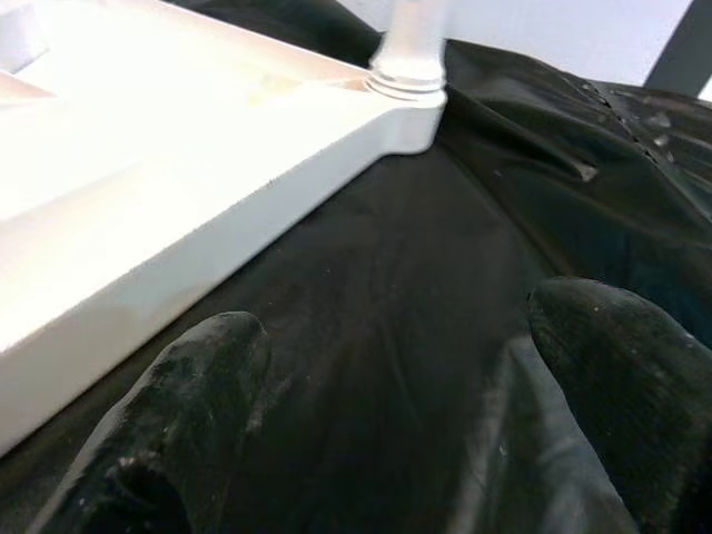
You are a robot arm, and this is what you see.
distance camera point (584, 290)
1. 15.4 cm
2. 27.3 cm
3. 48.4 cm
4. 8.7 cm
4.
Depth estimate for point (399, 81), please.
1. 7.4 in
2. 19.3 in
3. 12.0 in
3.
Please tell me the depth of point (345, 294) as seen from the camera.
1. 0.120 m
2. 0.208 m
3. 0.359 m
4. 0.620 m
2.
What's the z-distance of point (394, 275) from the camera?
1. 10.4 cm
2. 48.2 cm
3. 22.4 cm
3.
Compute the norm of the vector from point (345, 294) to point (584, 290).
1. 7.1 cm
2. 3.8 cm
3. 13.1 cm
3.
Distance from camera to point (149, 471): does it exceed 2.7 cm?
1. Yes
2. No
1.
